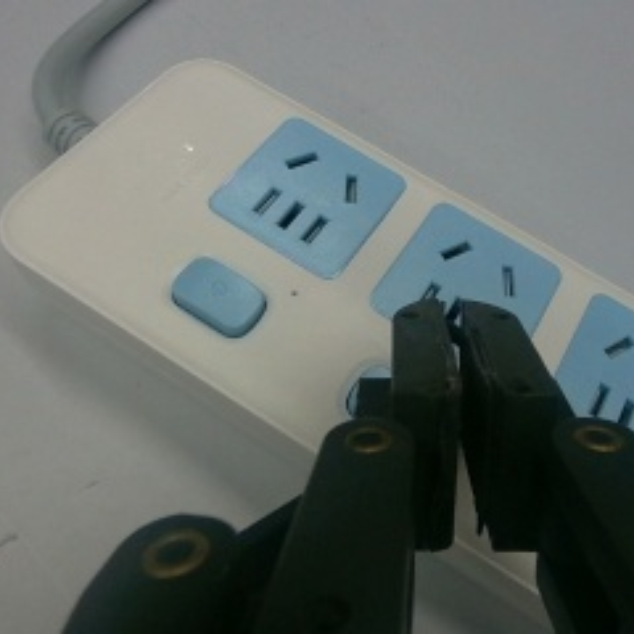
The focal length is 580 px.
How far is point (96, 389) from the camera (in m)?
0.134
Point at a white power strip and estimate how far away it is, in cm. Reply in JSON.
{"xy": [170, 199], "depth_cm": 12.5}
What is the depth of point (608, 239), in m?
0.177
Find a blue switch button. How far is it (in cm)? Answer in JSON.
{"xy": [217, 291], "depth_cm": 11.6}
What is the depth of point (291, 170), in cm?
13.3
